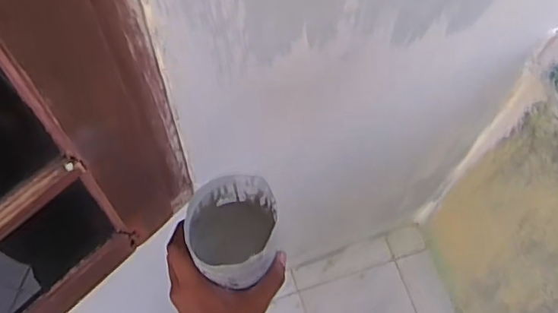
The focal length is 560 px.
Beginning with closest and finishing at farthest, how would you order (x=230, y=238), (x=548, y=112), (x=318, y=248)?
(x=230, y=238)
(x=548, y=112)
(x=318, y=248)

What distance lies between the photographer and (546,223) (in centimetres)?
109.1

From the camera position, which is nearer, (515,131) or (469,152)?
(515,131)

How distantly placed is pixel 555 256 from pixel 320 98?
0.656 m

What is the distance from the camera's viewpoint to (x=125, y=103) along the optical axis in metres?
0.486

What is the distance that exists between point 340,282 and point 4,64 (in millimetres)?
1394

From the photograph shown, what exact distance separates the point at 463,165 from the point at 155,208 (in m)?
0.828

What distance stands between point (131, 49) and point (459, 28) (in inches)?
17.69

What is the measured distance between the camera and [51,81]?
0.389m

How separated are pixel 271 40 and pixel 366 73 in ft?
0.667

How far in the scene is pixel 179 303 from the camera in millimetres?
529

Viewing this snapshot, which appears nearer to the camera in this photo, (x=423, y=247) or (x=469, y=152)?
(x=469, y=152)

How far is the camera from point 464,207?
133.6cm

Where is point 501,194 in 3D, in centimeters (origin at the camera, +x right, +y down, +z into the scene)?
(47.8, 8.3, 119.5)

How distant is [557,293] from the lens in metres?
1.127

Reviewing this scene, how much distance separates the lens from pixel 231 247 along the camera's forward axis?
1.888 feet

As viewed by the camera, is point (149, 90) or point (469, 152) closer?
point (149, 90)

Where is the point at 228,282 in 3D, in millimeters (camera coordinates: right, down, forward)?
(-47, 116, 513)

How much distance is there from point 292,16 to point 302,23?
0.069 feet

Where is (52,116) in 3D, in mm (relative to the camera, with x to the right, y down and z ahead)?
(-170, -30, 417)

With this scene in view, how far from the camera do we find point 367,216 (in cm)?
161.6

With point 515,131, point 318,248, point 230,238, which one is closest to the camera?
point 230,238

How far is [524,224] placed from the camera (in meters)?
1.155
